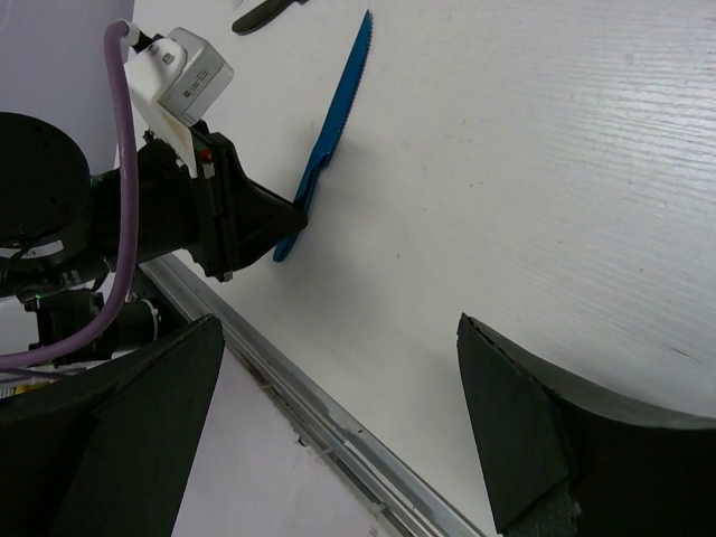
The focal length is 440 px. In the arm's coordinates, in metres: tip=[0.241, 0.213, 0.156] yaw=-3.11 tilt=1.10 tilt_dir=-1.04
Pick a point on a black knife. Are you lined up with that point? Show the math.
Black knife: at (247, 27)
Going straight down, the gripper lands at: (517, 307)
Offset right in the picture ≈ -0.265 m
Offset up in the picture ≈ 0.264 m
Picture right, in the arm's axes = (cos(yaw), sin(yaw)) = (cos(-3.11), sin(-3.11)) = (-1.000, -0.032)
Picture up, in the arm's axes = (-sin(yaw), cos(yaw)) = (0.032, -1.000)
Move = offset right × picture right + offset up × picture up = -0.265 × (-1.000, -0.032) + 0.264 × (0.032, -1.000) = (0.273, -0.256) m
Goal = tip + move = (0.241, 0.213) + (0.273, -0.256) = (0.514, -0.043) m
Distance to move = √(0.273² + (-0.256)²) = 0.374 m
Lined up (within 0.02 m)? 0.374 ≥ 0.02, so no
